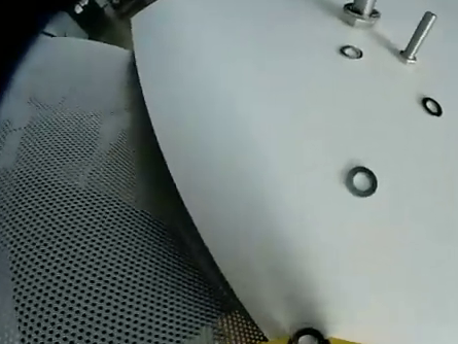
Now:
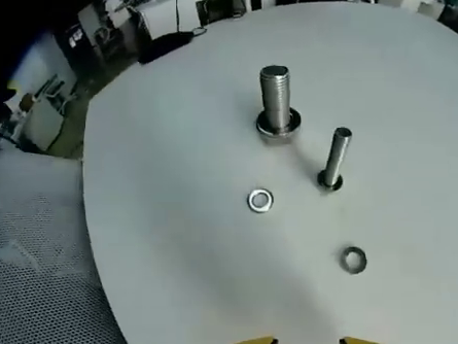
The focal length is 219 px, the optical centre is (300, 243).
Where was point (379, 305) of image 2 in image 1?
[456, 149]
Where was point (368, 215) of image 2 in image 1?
[438, 85]
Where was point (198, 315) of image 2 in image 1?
[289, 126]
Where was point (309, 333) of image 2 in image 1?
[405, 153]
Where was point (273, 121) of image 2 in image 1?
[360, 8]
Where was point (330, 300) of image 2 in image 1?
[420, 131]
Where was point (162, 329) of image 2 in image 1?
[236, 144]
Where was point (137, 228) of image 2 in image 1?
[215, 66]
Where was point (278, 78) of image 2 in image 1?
out of view
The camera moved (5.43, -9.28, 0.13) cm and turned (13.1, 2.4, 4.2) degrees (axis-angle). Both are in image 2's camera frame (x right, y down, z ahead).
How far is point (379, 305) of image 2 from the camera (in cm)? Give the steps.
Same point in image 1: (456, 149)
Lens distortion: too large to triangulate
Depth by eye ~ 14.1 cm
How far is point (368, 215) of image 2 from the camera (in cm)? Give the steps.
Same point in image 1: (438, 85)
Lens distortion: too large to triangulate
Depth by eye ~ 15.6 cm
